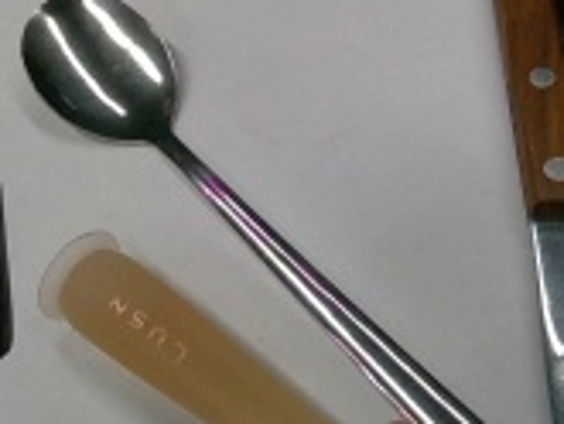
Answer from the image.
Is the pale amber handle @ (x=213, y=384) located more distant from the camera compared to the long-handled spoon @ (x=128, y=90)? no
